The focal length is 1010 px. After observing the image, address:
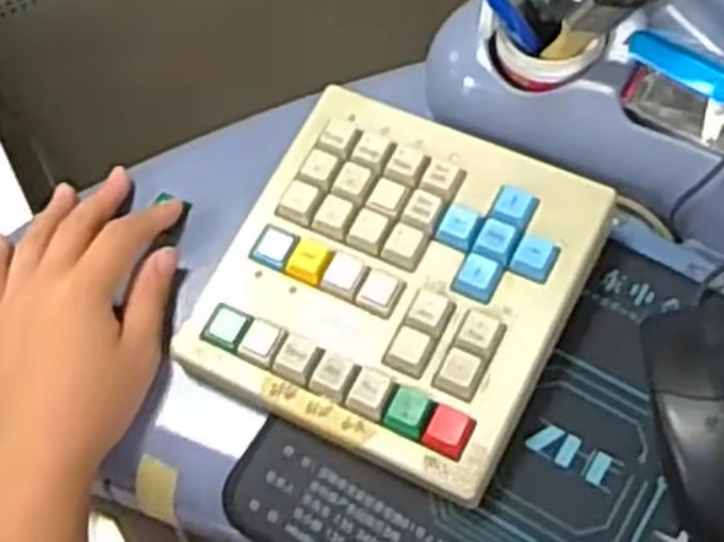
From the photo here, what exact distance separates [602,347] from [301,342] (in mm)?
141

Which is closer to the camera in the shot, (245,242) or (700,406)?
(700,406)

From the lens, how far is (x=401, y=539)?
1.466 ft

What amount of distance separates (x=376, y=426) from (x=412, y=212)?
0.336ft

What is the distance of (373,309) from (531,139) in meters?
0.127

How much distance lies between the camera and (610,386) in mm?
464

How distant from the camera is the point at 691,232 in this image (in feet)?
1.608

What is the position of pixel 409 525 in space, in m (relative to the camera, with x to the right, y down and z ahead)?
(0.021, 0.110, 0.447)

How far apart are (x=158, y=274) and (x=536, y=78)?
212 mm

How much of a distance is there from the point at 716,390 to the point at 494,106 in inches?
7.37

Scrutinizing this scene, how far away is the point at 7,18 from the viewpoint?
93.1cm

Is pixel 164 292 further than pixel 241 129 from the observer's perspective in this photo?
No

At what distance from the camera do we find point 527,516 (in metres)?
0.441

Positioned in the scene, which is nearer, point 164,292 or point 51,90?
point 164,292

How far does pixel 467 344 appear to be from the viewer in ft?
1.471

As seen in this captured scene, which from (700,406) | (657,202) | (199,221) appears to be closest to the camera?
(700,406)

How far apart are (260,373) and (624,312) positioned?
0.173 m

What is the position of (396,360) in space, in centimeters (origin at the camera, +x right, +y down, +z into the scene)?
(1.6, 4.0, 45.4)

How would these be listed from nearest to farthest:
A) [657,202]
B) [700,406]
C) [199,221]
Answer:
[700,406], [657,202], [199,221]

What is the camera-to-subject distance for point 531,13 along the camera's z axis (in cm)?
48.8

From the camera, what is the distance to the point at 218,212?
0.554m

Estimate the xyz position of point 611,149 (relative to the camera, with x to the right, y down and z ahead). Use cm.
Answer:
(12.4, -6.0, 49.5)

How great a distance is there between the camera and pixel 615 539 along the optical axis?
0.431 m
